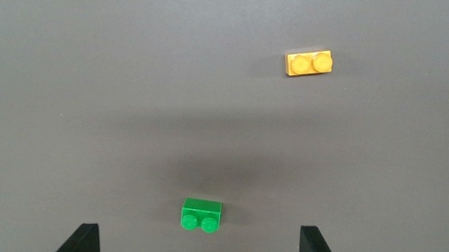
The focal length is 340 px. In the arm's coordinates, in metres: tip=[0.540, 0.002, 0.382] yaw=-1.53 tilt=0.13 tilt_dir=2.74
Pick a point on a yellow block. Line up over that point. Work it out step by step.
Yellow block: at (302, 63)
Spot straight below the gripper: (229, 94)
Error right in the picture ≈ 0.108 m
Error up in the picture ≈ 0.052 m
Picture right, in the arm's axes = (cos(yaw), sin(yaw)) = (cos(-1.53), sin(-1.53)) = (0.041, -0.999)
Picture up, in the arm's axes = (-sin(yaw), cos(yaw)) = (0.999, 0.041)
Move = error right · picture right + error up · picture up = 0.108 · (0.041, -0.999) + 0.052 · (0.999, 0.041) = (0.056, -0.106) m
Target = tip + move = (0.540, 0.002) + (0.056, -0.106) = (0.596, -0.104) m
Distance to move = √(0.056² + (-0.106)²) = 0.120 m
Lined up before the move (within 0.02 m)? 0.120 ≥ 0.02, so no
